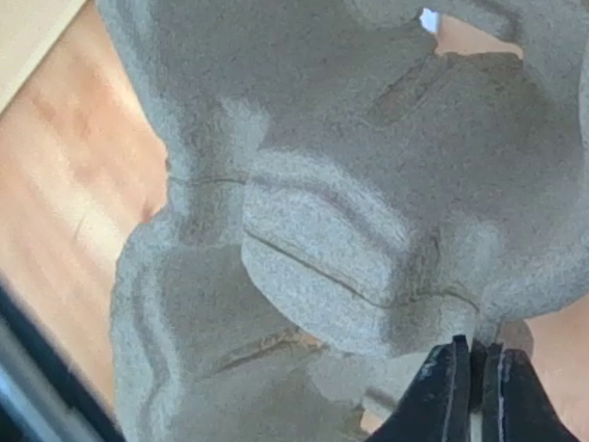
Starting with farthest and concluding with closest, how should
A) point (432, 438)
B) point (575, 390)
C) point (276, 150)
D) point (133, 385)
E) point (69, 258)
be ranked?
point (69, 258) > point (575, 390) > point (133, 385) > point (276, 150) > point (432, 438)

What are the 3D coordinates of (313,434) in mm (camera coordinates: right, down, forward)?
(5, 52, 221)

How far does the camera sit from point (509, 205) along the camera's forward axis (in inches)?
5.60

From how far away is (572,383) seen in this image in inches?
11.55

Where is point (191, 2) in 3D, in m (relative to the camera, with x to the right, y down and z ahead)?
(-0.015, -0.034, 0.149)

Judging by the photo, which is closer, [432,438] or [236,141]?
[432,438]

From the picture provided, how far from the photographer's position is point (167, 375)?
20.4 cm

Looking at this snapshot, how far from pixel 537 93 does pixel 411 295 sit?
4.4cm

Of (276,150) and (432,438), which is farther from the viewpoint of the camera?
(276,150)

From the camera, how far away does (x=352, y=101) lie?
156 mm

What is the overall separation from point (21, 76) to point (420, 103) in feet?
0.994

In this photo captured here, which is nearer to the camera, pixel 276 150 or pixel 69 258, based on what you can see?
pixel 276 150

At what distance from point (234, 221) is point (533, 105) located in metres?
0.056

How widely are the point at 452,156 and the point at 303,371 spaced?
91 millimetres

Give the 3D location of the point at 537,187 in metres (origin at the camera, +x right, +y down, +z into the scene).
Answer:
(0.040, -0.006, 0.144)

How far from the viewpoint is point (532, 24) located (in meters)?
0.154

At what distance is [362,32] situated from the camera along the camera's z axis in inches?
6.47

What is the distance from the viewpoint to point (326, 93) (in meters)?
0.157

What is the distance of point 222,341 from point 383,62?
7.9 centimetres

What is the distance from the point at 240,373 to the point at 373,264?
0.271ft

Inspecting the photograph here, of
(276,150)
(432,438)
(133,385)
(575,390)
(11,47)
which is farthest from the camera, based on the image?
(11,47)

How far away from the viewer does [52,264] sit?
1.431 ft

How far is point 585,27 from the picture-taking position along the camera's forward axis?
0.485 ft
